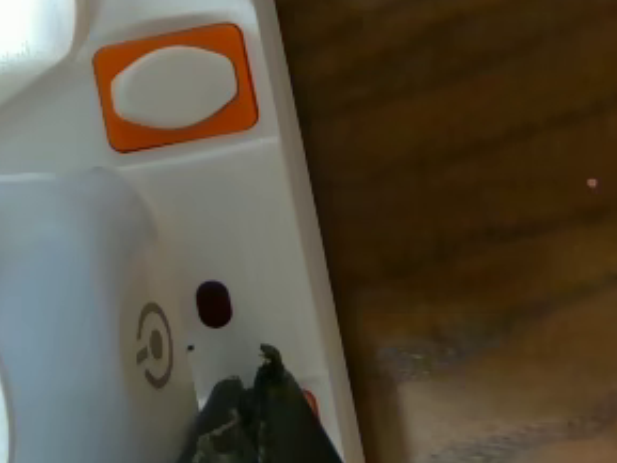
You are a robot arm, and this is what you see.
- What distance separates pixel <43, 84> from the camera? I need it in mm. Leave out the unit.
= 95
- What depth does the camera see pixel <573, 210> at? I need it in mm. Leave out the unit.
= 112
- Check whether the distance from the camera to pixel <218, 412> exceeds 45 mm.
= Yes.
